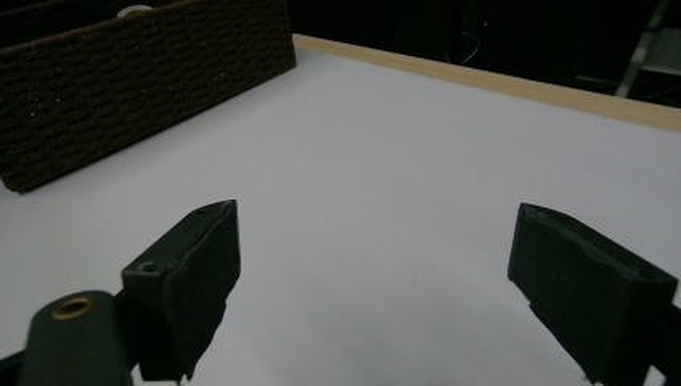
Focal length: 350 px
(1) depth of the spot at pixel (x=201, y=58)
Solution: ~0.427 m
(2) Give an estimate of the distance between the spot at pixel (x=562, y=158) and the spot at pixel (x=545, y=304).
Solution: ~0.260 m
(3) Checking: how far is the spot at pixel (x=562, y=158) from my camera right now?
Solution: ~0.297 m
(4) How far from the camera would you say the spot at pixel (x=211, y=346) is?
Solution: ~0.214 m
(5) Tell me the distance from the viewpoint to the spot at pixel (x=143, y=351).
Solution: ~0.067 m
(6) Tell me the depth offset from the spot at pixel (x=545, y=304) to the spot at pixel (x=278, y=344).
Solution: ~0.123 m
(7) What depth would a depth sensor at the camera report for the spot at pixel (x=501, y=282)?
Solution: ~0.218 m
